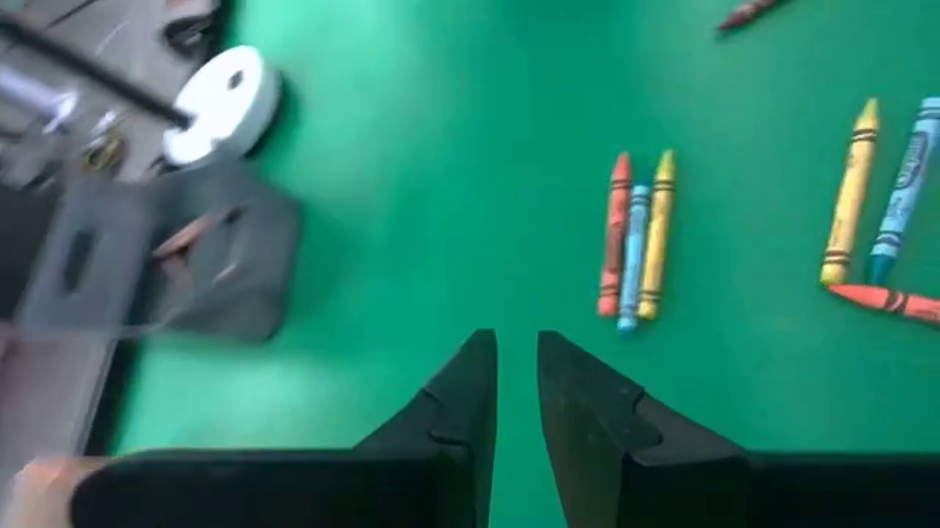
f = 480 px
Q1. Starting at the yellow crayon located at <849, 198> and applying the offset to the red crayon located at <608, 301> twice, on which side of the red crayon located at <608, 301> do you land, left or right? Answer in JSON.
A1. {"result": "left"}

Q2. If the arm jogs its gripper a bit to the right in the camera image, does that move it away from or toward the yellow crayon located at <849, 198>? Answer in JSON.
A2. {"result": "toward"}

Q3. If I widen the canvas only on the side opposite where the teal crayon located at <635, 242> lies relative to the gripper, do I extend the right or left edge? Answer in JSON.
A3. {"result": "left"}

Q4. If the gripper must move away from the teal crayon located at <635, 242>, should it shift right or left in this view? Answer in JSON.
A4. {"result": "left"}

